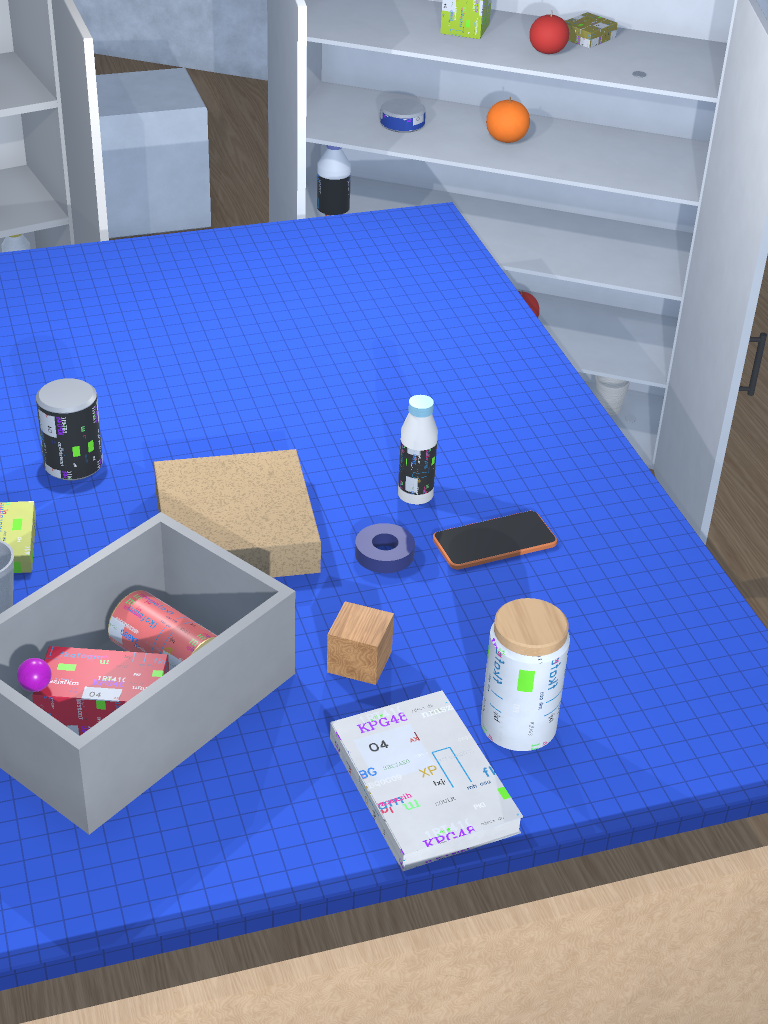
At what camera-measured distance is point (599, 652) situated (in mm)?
1750

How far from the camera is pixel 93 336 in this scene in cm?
223.2

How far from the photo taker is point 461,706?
1.675 m

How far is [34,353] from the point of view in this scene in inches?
86.27

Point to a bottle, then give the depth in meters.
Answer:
(418, 452), 1.902 meters

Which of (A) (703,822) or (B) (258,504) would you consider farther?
(B) (258,504)

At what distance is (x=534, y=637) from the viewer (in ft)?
5.061

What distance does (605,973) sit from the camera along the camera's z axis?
1.418 metres

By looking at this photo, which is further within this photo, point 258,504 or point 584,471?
point 584,471

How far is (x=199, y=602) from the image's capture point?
1740mm

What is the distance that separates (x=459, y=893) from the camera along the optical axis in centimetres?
226.6

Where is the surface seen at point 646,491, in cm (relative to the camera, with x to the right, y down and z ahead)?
(33.5, -2.6, 199.1)

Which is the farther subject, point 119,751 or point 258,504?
point 258,504

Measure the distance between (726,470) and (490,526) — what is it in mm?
1330

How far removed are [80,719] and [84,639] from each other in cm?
13.1

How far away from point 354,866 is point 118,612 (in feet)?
1.286

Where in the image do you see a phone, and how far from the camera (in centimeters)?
[494,539], 188.9 centimeters

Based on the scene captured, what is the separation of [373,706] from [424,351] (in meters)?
0.717

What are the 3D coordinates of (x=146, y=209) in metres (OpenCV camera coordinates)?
(-0.571, -0.728, 3.748)
